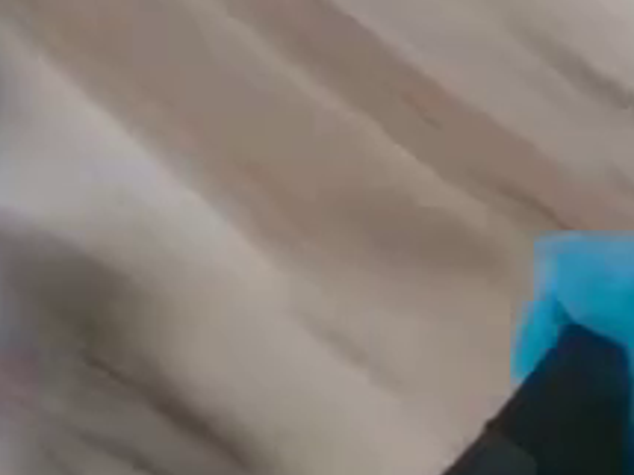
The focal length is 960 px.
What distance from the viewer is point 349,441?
19.6cm

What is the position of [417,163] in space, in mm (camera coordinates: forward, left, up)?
(182, -19, 14)

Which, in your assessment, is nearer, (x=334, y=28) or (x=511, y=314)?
(x=511, y=314)

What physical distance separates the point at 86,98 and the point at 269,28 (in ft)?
0.199

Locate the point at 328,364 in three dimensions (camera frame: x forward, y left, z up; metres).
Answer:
(0.199, -0.003, -0.025)

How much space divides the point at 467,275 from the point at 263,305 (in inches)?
2.04

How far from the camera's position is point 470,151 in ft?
0.568

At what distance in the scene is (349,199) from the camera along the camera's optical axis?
0.193 m

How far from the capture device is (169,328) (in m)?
0.230

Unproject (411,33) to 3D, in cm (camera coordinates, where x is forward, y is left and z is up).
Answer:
(18.1, -1.8, 3.9)

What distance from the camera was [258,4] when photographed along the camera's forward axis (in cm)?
20.8

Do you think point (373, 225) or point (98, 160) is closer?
point (373, 225)

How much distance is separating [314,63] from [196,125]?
0.036m

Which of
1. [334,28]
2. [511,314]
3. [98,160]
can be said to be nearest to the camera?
[511,314]

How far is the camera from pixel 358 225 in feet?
0.629

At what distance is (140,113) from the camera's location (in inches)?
9.23

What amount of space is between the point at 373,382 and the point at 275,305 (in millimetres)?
29

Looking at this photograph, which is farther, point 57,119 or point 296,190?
point 57,119

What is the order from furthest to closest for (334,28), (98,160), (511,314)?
(98,160) → (334,28) → (511,314)

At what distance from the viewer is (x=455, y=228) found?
0.176m

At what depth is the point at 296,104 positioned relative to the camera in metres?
0.201

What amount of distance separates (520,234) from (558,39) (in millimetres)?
35

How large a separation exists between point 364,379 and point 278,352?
0.91 inches
